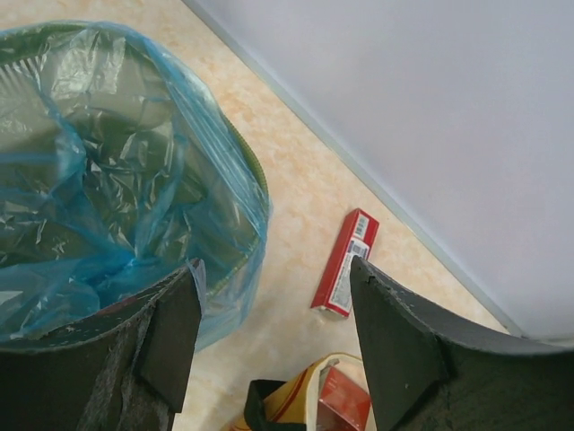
Along the tool axis, the white label @ (339, 298) sits beyond the tool tip by 17 cm.
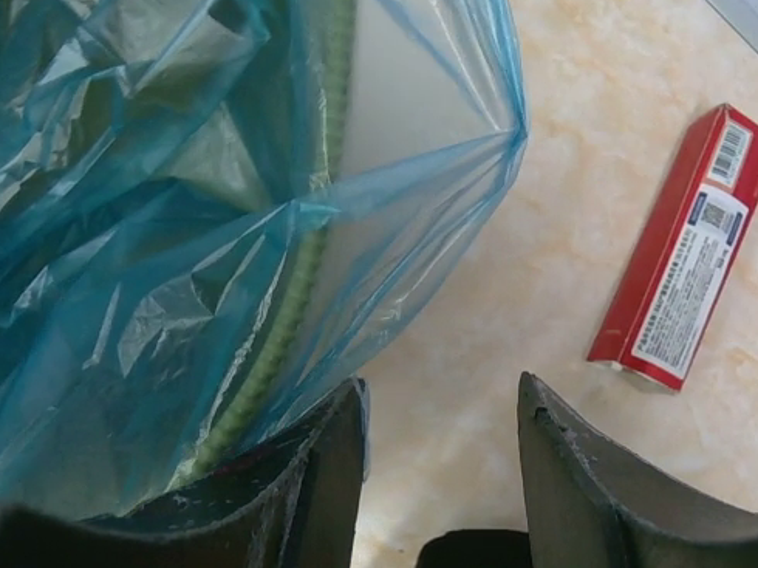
Along the tool axis, the red box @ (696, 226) sits beyond the tool tip by 20 cm.
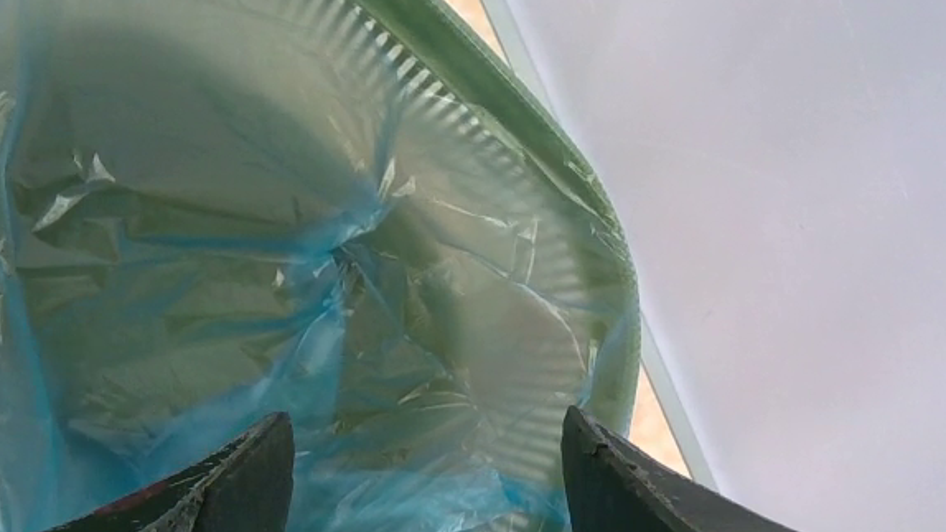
Along the tool axis, the trash bin @ (198, 81) sits beyond the tool tip by 11 cm.
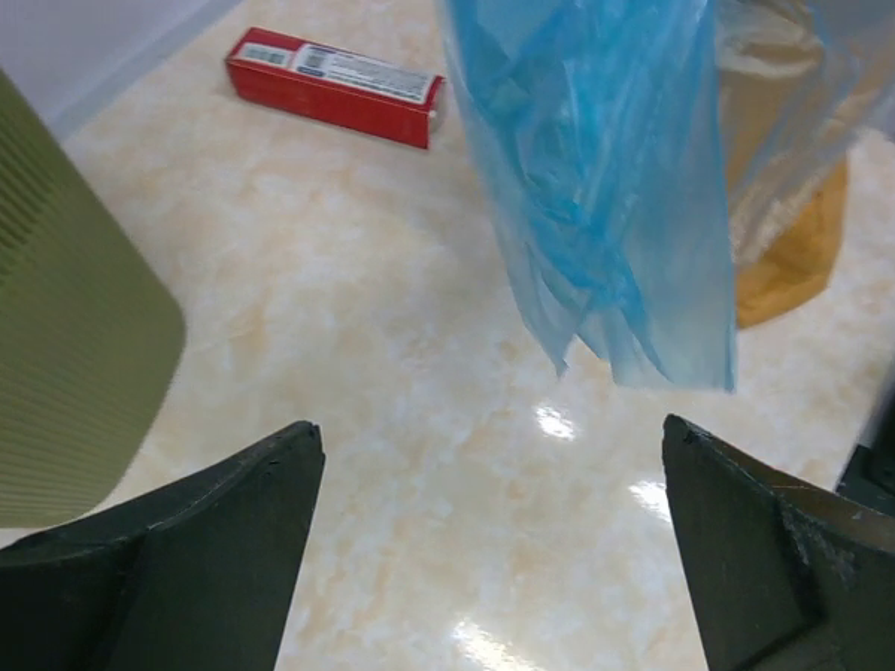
Along the tool axis, the red box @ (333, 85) sits beyond the tool tip by 41 cm.
